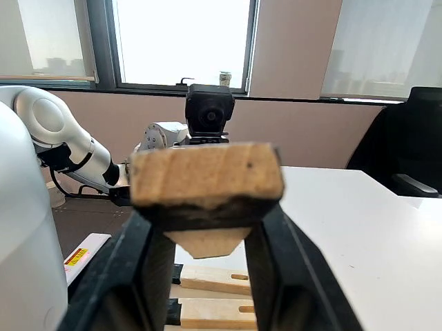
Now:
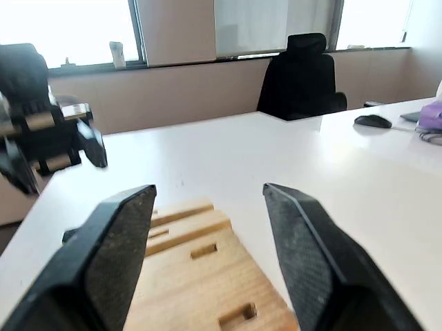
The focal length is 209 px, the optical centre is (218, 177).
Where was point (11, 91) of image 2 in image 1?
moved
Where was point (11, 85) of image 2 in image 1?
moved
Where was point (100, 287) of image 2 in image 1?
on the gripper
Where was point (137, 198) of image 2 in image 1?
on the gripper
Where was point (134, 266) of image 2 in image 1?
on the gripper
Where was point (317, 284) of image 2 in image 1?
on the gripper
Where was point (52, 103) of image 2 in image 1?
moved
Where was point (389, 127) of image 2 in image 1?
out of view
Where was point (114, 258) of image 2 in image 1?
on the gripper
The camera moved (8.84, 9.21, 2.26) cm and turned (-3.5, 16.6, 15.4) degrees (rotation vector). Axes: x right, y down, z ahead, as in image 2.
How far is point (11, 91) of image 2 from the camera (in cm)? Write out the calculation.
In image 1: it moved, so can't triangulate
Depth by eye ≈ 17.4 cm
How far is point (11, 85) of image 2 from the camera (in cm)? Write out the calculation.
In image 1: it moved, so can't triangulate
Depth by eye ≈ 17.3 cm
